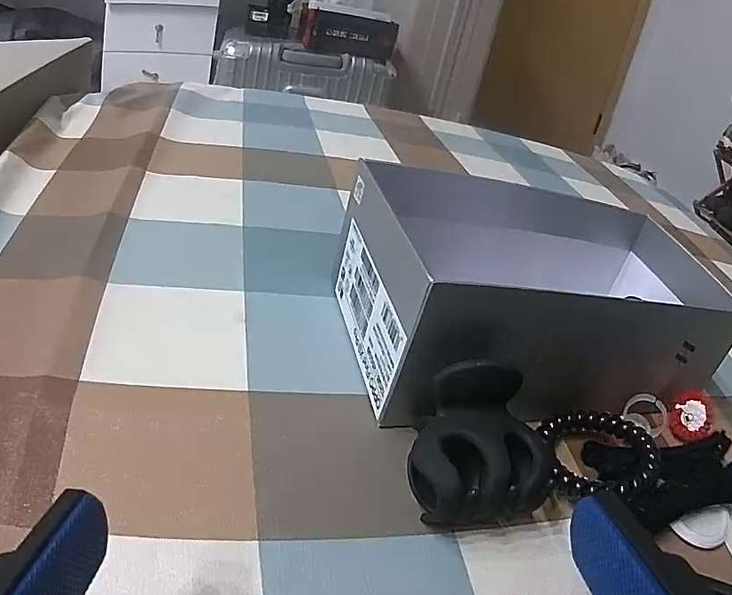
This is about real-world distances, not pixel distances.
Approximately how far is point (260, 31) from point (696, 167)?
1.659m

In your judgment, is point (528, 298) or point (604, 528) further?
point (528, 298)

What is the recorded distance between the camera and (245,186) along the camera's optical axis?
338 millimetres

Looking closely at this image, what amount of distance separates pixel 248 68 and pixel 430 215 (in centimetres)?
120.3

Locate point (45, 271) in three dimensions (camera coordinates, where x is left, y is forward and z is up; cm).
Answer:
(14.8, 22.3, 1.4)

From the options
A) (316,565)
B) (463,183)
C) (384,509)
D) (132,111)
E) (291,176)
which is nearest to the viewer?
(316,565)

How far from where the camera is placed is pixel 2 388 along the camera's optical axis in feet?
0.535

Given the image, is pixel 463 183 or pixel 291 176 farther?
pixel 291 176

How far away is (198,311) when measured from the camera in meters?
0.227

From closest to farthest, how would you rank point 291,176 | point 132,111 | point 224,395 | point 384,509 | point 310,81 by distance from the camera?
point 384,509 < point 224,395 < point 291,176 < point 132,111 < point 310,81

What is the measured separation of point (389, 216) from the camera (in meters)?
0.199

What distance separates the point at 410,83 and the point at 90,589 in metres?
1.638

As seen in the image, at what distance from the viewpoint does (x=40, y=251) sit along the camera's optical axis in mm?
234

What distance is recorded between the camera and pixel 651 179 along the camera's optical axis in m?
1.957

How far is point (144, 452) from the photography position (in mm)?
161

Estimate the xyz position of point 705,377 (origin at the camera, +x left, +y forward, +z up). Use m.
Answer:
(-0.171, 0.234, -0.036)

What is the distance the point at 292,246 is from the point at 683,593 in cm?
25.1

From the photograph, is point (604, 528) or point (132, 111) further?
point (132, 111)

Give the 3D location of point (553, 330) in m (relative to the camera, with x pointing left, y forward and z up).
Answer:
(-0.067, 0.188, -0.011)

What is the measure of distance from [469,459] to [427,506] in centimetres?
2.0

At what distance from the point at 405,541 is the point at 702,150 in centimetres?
219.6

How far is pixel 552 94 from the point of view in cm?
219.6

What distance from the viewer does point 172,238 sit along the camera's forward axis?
0.884 feet
